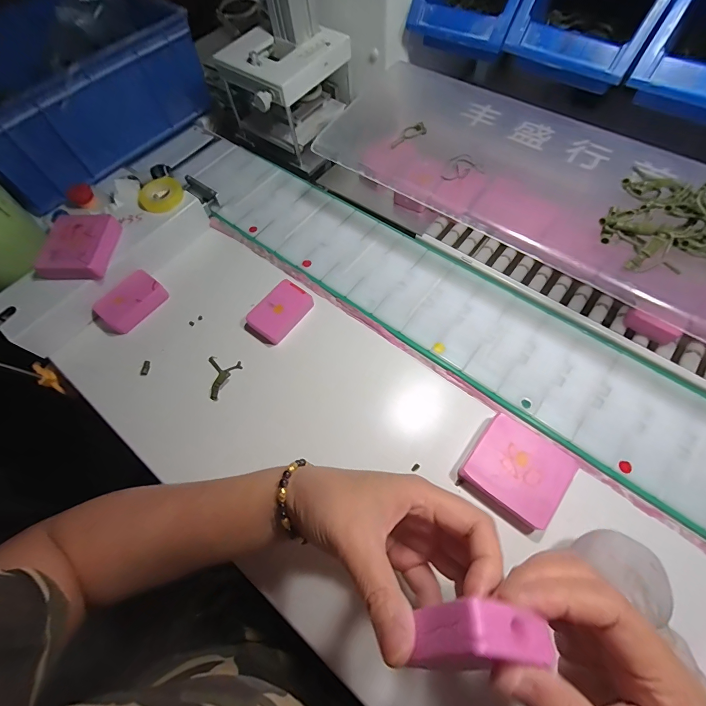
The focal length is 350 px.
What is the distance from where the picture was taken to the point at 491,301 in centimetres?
39.1

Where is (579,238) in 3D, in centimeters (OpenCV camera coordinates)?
(23.8, -12.1, 37.3)

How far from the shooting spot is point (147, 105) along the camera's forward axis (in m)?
0.559

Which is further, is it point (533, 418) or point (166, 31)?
point (166, 31)

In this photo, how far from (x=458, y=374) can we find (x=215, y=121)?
60.6 centimetres

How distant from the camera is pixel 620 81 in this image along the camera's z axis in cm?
33.6

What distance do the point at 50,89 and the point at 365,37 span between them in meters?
0.407

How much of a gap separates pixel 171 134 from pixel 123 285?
1.063ft

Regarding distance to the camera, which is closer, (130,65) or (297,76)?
(297,76)

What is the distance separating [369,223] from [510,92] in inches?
14.23

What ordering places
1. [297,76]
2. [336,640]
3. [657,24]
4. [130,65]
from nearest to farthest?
[336,640], [657,24], [297,76], [130,65]

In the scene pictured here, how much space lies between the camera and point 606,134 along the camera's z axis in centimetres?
35.5

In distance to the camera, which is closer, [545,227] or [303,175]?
[545,227]

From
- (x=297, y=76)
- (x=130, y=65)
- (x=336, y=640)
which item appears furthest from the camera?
(x=130, y=65)

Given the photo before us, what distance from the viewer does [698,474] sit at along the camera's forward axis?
307 mm

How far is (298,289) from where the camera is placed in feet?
1.330

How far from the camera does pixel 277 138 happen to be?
0.514 meters

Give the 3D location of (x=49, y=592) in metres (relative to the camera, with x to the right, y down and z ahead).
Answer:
(-0.179, 0.141, 0.209)

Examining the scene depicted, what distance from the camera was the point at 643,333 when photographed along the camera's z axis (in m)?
0.369

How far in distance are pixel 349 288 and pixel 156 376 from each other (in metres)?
0.249

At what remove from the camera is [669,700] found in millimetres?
140

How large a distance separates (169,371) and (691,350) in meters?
0.570

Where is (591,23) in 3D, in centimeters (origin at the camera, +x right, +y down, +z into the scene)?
(26.0, -35.9, 38.6)
